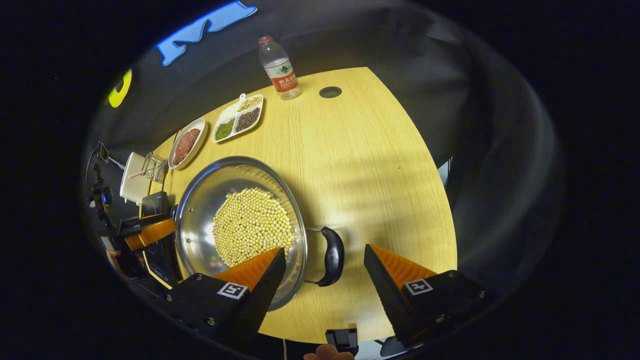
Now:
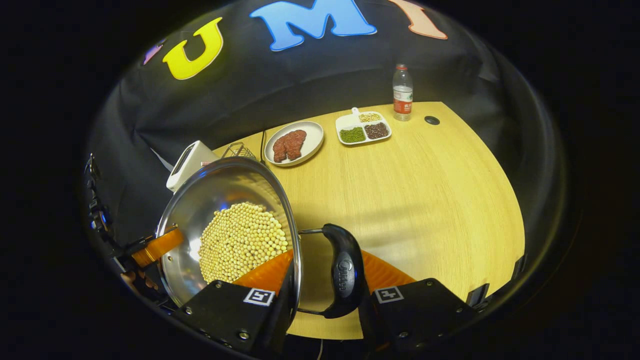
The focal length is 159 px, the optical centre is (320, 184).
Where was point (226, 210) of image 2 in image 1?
[237, 194]
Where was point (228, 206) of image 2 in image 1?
[238, 191]
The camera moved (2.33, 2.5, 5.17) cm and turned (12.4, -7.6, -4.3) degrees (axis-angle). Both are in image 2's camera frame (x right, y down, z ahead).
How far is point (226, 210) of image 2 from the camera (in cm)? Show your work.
Match in image 1: (237, 194)
Lens distortion: too large to triangulate
Depth by eye ≈ 22.1 cm
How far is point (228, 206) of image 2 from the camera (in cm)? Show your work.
Match in image 1: (238, 191)
Lens distortion: too large to triangulate
Depth by eye ≈ 22.3 cm
